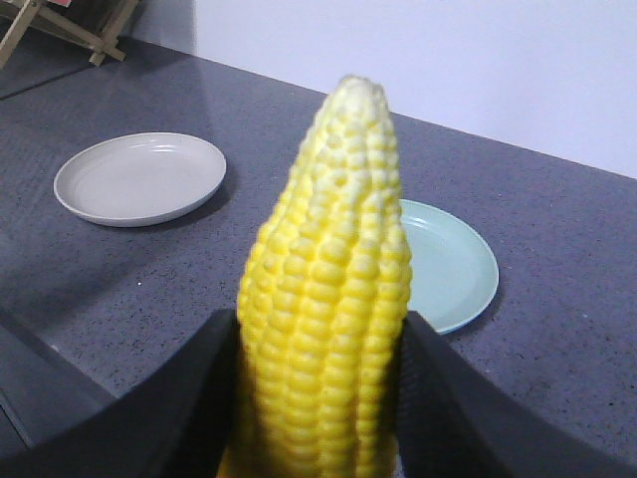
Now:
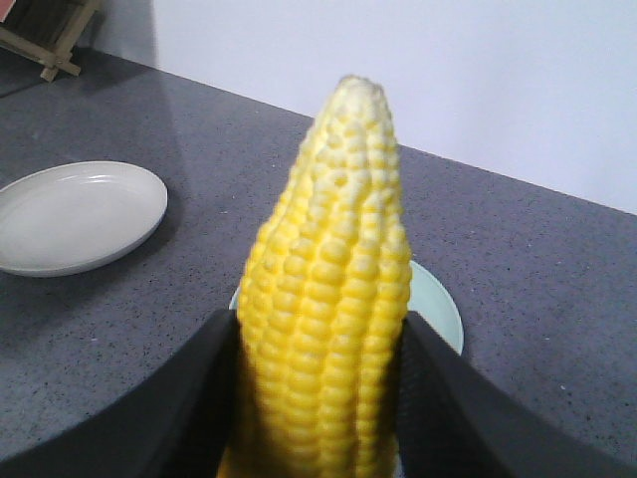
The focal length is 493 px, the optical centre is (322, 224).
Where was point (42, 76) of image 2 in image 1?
[90, 60]
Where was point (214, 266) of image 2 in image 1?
hidden
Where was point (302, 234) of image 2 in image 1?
moved
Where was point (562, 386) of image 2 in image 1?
[585, 315]
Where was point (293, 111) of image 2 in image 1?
[326, 93]
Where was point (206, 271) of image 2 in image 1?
hidden
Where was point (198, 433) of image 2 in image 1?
on the gripper
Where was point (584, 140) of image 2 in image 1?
[599, 114]
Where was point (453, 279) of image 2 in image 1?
[484, 232]
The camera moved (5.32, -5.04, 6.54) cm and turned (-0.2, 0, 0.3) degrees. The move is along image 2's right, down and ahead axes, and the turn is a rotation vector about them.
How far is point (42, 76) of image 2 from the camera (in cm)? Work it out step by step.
In image 1: (90, 60)
Lens distortion: small
With the camera's turn undone = (90, 60) rotated by (0.2, 0, -0.3) degrees = (89, 59)
Shift in x = 89 - 42 = 47 px
Pixels from centre = 89 - 322 = -233 px
Depth = (focal length · move right - pixels from centre · move ahead) / shift = (493 · 5.32 - (-233) · 6.54) / 47 = (2622.76 - (-1523.82)) / 47 = 4146.58 / 47 = 88.2 cm
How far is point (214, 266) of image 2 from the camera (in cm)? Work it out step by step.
In image 1: hidden, so can't triangulate
Depth ≈ 52.4 cm
